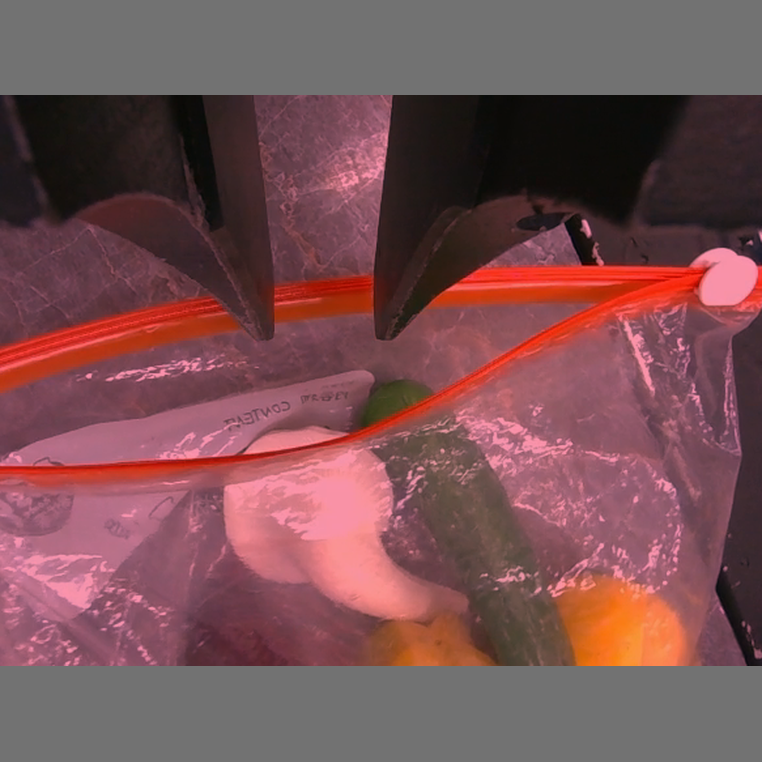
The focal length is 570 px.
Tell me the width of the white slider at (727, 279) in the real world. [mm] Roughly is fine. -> 16 millimetres
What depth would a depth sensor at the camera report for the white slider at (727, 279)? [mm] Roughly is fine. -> 160 millimetres
